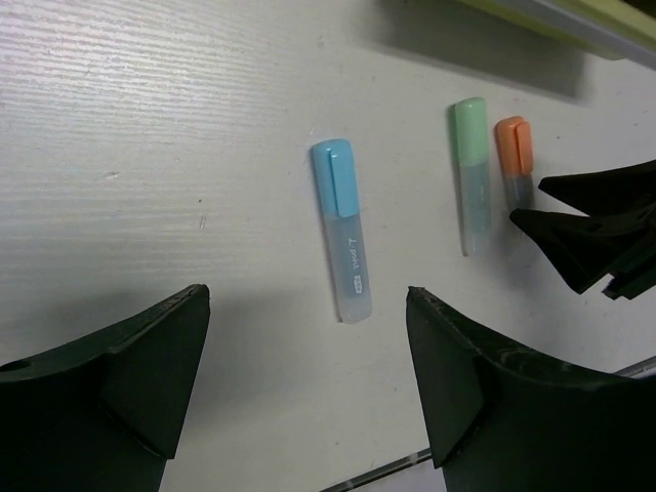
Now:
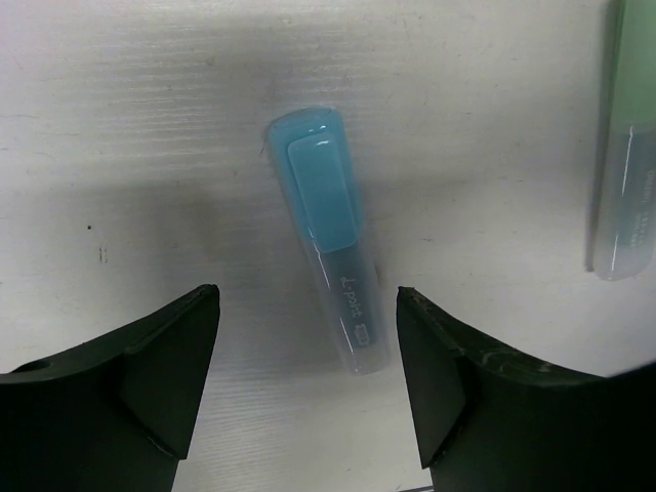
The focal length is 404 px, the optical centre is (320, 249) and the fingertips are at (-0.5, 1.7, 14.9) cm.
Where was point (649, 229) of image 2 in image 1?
[487, 220]
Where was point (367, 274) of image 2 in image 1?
[363, 236]
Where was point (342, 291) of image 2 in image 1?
[348, 249]
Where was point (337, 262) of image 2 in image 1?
[347, 227]
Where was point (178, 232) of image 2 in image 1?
[251, 209]
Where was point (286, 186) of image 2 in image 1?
[323, 177]
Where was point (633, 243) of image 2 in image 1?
[483, 229]
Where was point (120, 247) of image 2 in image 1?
[214, 217]
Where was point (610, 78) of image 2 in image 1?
[453, 143]
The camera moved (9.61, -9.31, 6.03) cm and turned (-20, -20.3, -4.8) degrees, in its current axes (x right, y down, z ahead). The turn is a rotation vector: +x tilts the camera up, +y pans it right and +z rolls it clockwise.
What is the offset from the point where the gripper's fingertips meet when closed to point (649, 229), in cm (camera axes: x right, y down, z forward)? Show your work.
In image 1: (487, 220)
Lens distortion: small
Corrected for the turn = (487, 220) rotated by (20, 20.3, 4.8) degrees = (737, 64)
Shift in y = 64 − 229 = -165 px
Pixels from centre = 64 − 249 = -185 px
Depth = (focal length × move down − pixels from centre × move ahead) / shift = (404 × (-9.31) − (-185) × 6.03) / (-165) = (-3761.24 − (-1115.55)) / (-165) = -2645.69 / (-165) = 16.0 cm
Right of the camera ≈ 13.2 cm
Down from the camera ≈ -0.8 cm
From the fingertips = (right, down, depth) − fingertips = (13.2, -0.8, 16.0) − (-0.5, 1.7, 14.9) = (13.7, -2.5, 1.1) cm
If I closed now, would that point be between the fingertips? no
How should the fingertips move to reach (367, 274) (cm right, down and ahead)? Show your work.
In image 1: (363, 236)
Lens distortion: small
Corrected for the turn = (363, 236) rotated by (20, 20.3, 4.8) degrees = (540, 86)
Shift in y = 86 − 274 = -188 px
Pixels from centre = 86 − 249 = -163 px
Depth = (focal length × move down − pixels from centre × move ahead) / shift = (404 × (-9.31) − (-163) × 6.03) / (-188) = (-3761.24 − (-982.89)) / (-188) = -2778.35 / (-188) = 14.8 cm
Right of the camera = (x − centre x) × depth / focal length = (367 − 320) × 14.8 / 404 = 1.7 cm
Down from the camera = (y − centre y) × depth / focal length = (274 − 249) × 14.8 / 404 = 0.9 cm
From the fingertips = (right, down, depth) − fingertips = (1.7, 0.9, 14.8) − (-0.5, 1.7, 14.9) = (2.2, -0.8, -0.1) cm
If I closed now, would that point be between the fingertips? maybe
